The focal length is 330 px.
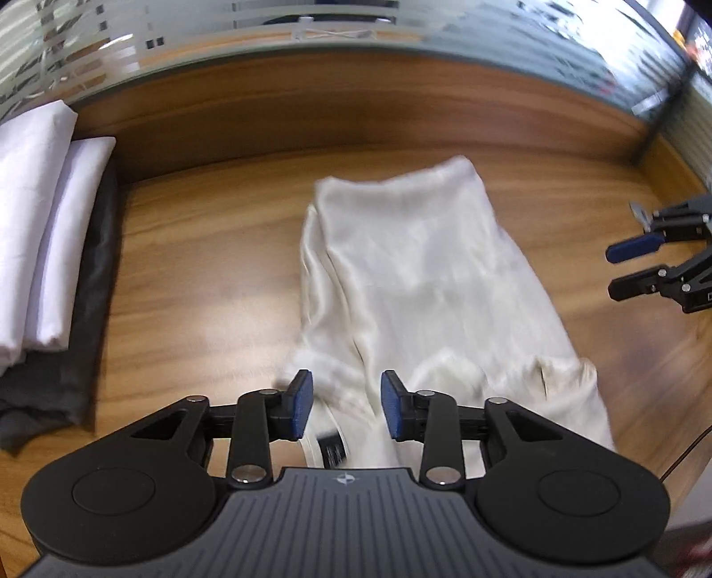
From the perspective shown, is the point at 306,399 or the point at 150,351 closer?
the point at 306,399

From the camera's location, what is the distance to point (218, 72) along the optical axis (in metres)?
0.264

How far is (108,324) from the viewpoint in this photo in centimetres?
25.5

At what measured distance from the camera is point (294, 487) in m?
0.053

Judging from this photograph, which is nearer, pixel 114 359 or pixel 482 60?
pixel 114 359

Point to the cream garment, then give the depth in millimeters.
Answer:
[427,285], 293 millimeters

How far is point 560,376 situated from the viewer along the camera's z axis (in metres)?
0.246

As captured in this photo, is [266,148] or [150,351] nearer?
[150,351]

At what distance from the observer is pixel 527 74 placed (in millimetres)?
331

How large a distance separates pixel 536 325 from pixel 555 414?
0.282ft

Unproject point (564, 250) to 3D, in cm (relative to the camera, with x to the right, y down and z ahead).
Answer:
(27.3, -6.0, 35.5)

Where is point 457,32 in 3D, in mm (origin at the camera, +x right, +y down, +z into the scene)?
(126, -311, 281)

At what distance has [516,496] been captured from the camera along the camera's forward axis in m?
0.046

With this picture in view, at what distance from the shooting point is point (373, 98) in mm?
339

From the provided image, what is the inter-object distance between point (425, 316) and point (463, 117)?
0.971 feet

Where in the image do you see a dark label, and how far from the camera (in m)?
(333, 449), 0.224 m

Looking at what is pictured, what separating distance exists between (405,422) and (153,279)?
11.08 inches

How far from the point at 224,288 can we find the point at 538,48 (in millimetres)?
501

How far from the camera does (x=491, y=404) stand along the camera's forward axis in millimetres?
95
